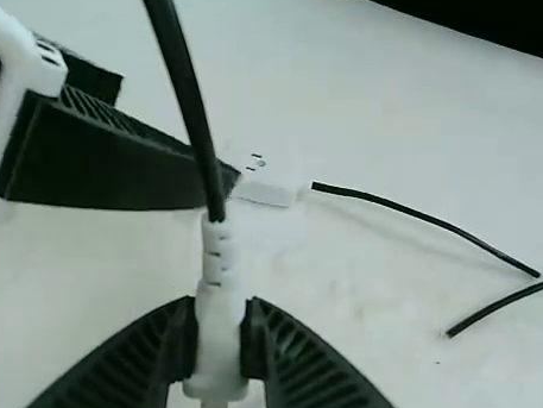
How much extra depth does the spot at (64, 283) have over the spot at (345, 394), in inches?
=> 7.3 inches
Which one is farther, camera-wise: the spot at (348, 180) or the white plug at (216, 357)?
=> the spot at (348, 180)
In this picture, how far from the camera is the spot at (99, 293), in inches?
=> 10.8 inches
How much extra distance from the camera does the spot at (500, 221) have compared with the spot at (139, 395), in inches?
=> 8.6 inches
